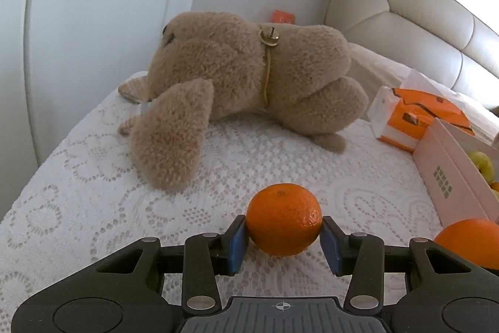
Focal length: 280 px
Q1. Find a small round orange mandarin and give the pixel.
A1. column 284, row 219

